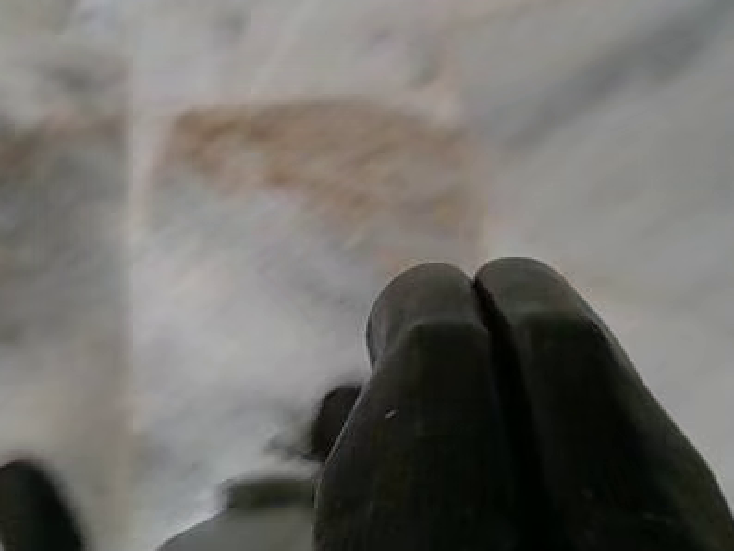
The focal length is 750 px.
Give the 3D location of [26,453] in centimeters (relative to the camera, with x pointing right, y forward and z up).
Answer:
(-30.1, 66.3, -15.8)

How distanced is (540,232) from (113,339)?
0.386m

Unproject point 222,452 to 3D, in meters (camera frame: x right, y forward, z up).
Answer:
(-0.124, 0.650, -0.153)

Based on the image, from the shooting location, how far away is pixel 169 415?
0.655m

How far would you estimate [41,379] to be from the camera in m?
0.664

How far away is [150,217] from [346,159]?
0.183 m

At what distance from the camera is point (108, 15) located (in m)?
0.675

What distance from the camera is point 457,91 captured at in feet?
2.118

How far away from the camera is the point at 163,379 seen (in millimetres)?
657

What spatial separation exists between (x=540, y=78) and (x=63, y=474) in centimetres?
54.4

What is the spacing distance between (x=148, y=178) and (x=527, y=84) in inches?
13.68

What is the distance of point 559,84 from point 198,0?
0.335m

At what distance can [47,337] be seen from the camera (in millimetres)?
665

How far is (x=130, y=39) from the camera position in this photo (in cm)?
67.2

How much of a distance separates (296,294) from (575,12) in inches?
13.79

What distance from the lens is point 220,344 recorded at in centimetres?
65.4

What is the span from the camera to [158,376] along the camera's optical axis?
657mm

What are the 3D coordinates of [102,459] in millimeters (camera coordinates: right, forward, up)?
(-232, 658, -162)
